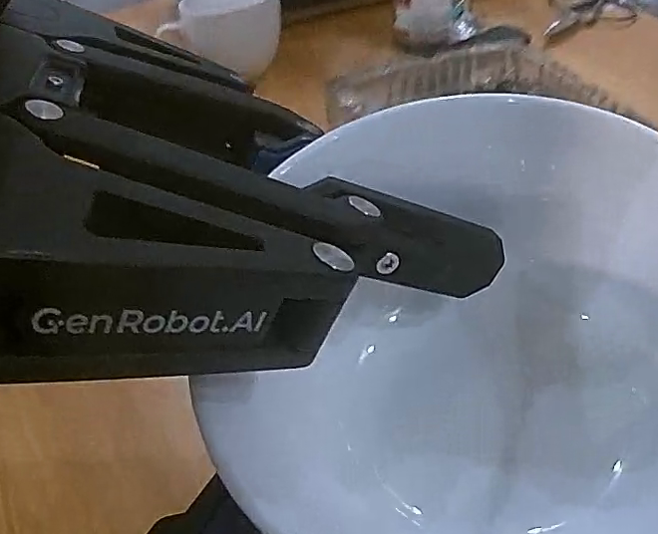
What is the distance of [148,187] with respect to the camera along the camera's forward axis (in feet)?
0.259

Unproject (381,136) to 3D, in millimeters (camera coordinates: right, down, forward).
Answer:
(12, -31, 143)

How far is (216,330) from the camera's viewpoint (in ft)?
0.260

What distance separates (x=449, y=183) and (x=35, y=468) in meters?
0.218

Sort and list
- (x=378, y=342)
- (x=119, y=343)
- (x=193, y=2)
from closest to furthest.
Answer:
(x=119, y=343) → (x=378, y=342) → (x=193, y=2)

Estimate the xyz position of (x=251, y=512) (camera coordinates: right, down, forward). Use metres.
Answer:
(-0.014, 0.037, 0.090)

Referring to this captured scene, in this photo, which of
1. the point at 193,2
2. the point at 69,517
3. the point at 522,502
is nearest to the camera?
the point at 522,502

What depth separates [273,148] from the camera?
145 millimetres

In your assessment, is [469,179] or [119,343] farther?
[469,179]

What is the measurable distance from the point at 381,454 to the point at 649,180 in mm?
91

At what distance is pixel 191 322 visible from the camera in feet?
0.250

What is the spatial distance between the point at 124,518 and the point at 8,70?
186 millimetres

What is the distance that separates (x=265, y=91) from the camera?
18.19 inches

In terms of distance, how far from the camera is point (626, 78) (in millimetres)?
451

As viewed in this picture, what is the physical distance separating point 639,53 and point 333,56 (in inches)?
11.03

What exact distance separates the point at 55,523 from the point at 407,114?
211 millimetres

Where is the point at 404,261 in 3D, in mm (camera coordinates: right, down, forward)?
(15, -1, 123)

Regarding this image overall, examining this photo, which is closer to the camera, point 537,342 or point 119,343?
point 119,343

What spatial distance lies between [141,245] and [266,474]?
1.90 inches

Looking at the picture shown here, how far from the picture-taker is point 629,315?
13.9cm

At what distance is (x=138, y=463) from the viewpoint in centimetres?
24.1

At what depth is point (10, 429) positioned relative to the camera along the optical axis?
10.16 inches

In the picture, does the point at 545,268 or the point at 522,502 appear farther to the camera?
the point at 545,268
